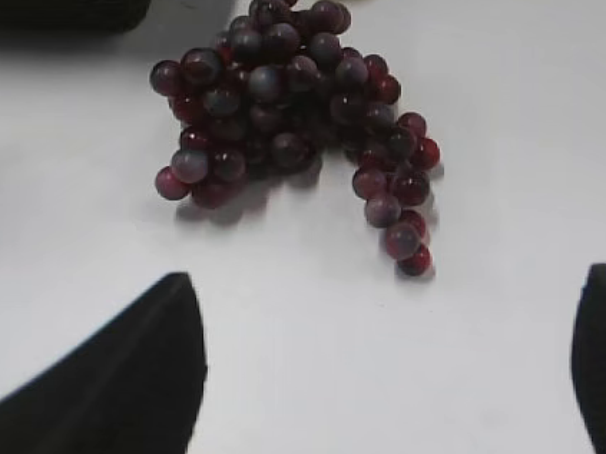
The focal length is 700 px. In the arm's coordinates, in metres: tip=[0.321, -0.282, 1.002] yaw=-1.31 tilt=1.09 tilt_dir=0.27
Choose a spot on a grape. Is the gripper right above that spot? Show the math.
Grape: pixel (292, 108)
Spot straight below the gripper: below the picture
Offset right in the picture: about -0.058 m
Offset up in the picture: about 0.232 m
Picture right, in the arm's axes = (cos(yaw), sin(yaw)) = (cos(-1.31), sin(-1.31)) = (0.258, -0.966)
Picture up, in the arm's axes = (-sin(yaw), cos(yaw)) = (0.966, 0.258)
Move = offset right * picture right + offset up * picture up = -0.058 * (0.258, -0.966) + 0.232 * (0.966, 0.258) = (0.209, 0.116) m
New position = tip + move = (0.321, -0.282) + (0.209, 0.116) = (0.530, -0.166) m
Length of the move = sqrt(0.209^2 + 0.116^2) = 0.239 m
Lined up (within 0.02 m)? 0.239 >= 0.02, so no
